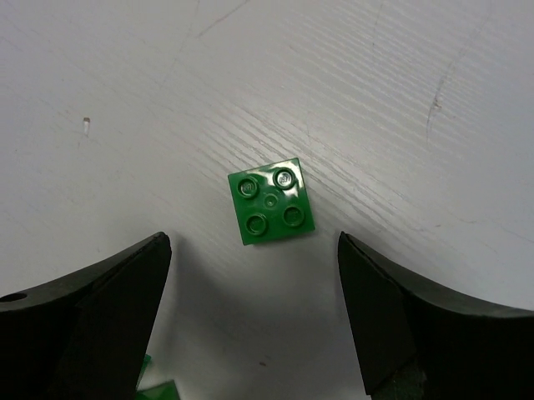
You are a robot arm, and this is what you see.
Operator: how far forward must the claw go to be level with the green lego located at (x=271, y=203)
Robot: 0.6 centimeters
